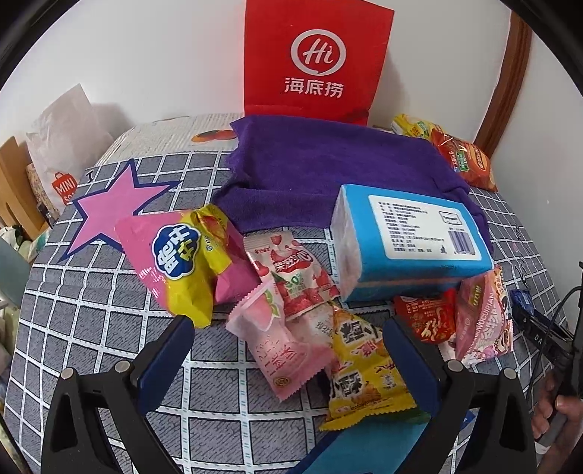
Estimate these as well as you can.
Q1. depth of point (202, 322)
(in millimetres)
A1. Estimated at 139 millimetres.

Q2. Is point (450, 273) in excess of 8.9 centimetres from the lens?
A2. Yes.

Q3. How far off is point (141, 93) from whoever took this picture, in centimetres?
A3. I'd estimate 34.9 centimetres.

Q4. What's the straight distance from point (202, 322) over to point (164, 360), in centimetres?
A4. roughly 7.1 centimetres

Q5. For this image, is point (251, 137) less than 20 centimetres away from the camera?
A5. No.

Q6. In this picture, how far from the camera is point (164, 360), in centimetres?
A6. 6.9 centimetres or so.

